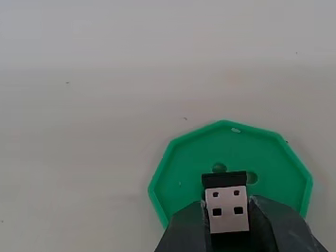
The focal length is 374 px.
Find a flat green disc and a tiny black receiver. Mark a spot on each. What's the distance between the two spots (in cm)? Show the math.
Flat green disc: at (173, 184), depth: about 11.5 cm
Tiny black receiver: at (227, 205), depth: about 10.1 cm
Offset across the image: about 1.6 cm
Depth offset = 11.5 - 10.1 = 1.4 cm
Distance = sqrt(offset across the image^2 + depth offset^2) = sqrt(1.6^2 + 1.4^2) = 2.1 cm
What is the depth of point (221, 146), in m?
0.121
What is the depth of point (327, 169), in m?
0.123
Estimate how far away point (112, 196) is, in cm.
12.2
